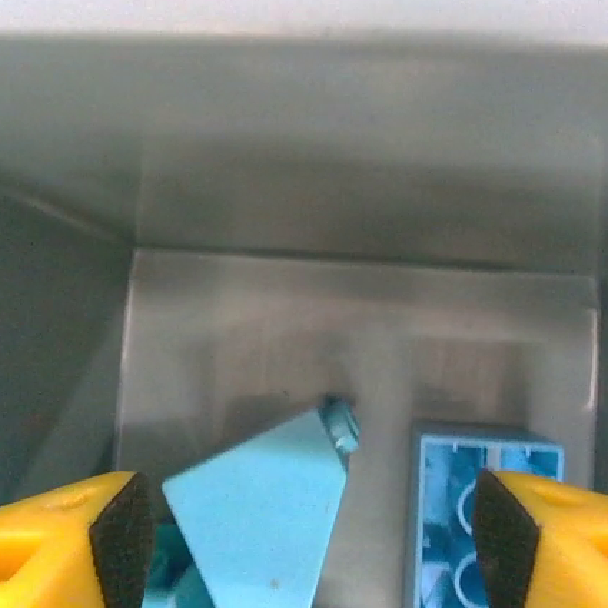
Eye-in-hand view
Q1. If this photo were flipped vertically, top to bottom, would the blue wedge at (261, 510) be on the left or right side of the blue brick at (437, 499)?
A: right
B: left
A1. B

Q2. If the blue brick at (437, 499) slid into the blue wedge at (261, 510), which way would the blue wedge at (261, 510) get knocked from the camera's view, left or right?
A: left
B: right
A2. A

